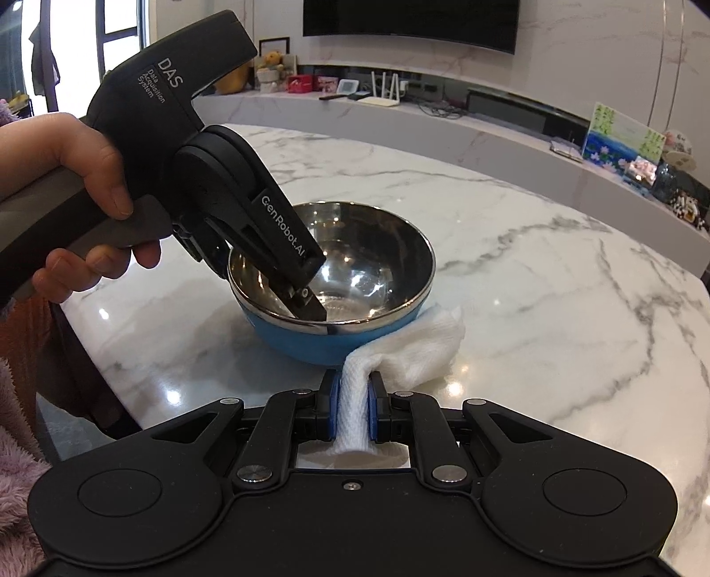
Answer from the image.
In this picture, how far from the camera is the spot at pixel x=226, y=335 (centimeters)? That's 23.5 centimeters.
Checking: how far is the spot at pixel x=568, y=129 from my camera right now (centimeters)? Its depth is about 118.0 centimeters.
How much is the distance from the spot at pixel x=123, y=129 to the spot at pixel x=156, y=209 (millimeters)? 45 millimeters or so.
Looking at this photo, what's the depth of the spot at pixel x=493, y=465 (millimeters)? Approximately 62 millimeters.
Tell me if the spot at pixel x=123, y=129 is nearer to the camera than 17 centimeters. Yes.
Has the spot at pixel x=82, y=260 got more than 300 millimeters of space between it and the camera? No.
